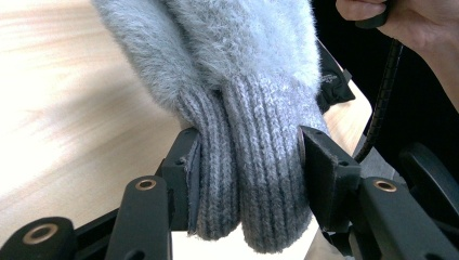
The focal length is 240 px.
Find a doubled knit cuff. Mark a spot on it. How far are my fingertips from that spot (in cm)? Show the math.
Where the fingertips would meet: at (249, 145), depth ≈ 11.4 cm
Doubled knit cuff: at (199, 102), depth ≈ 9.7 cm
Ahead = object depth - fingertip depth = 9.7 - 11.4 = -1.7 cm
Right of the fingertips ≈ -2.2 cm
Down from the fingertips ≈ -1.9 cm
Total distance = √(ahead² + right² + down²) = √((-1.7)² + (-2.2)² + (-1.9)²) = 3.4 cm
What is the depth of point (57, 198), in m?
0.150
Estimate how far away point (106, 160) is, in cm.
17.4
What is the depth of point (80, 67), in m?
0.194
